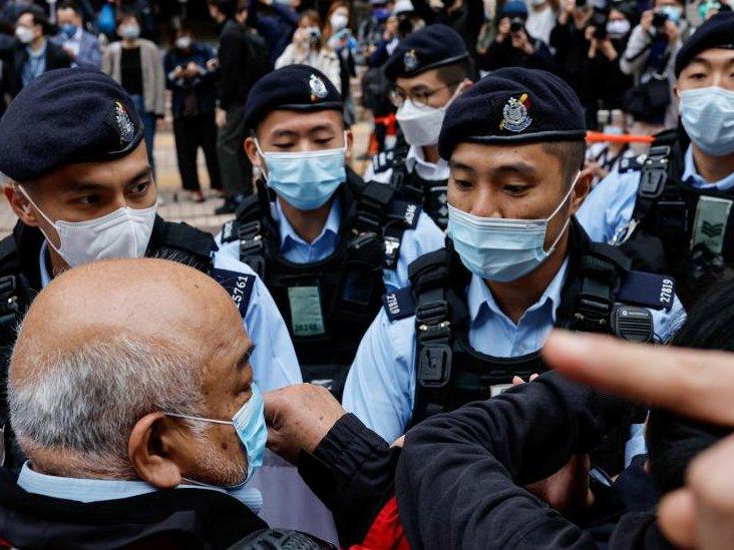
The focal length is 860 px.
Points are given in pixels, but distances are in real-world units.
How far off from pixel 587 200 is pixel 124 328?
3252 mm

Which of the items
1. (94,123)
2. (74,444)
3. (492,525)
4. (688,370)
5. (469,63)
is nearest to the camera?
(688,370)

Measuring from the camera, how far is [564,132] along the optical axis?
9.22ft

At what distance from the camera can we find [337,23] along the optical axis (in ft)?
42.6

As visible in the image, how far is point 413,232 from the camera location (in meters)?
3.82

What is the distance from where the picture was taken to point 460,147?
2855 millimetres

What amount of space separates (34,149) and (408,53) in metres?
3.23

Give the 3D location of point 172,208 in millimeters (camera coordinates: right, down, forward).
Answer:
(-2533, -864, 11209)

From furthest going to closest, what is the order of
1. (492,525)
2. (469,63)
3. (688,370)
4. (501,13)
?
(501,13) → (469,63) → (492,525) → (688,370)

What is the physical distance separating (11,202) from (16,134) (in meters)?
0.29

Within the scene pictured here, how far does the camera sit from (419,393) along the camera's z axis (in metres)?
2.69

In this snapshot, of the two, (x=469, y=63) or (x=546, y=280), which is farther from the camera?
(x=469, y=63)

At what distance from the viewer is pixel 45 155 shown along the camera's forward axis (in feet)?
8.43

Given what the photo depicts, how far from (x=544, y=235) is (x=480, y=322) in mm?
358

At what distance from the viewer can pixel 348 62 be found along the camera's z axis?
45.2ft

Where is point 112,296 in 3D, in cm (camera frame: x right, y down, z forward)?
(-49, 4, 167)

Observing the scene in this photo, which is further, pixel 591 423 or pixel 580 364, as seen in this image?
pixel 591 423

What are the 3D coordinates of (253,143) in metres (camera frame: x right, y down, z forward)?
(-0.57, -0.66, 4.28)

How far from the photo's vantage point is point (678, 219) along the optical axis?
13.2ft

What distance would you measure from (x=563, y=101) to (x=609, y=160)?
532 centimetres

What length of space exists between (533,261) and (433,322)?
43 centimetres

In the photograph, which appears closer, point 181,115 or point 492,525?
point 492,525

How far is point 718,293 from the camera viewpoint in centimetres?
130
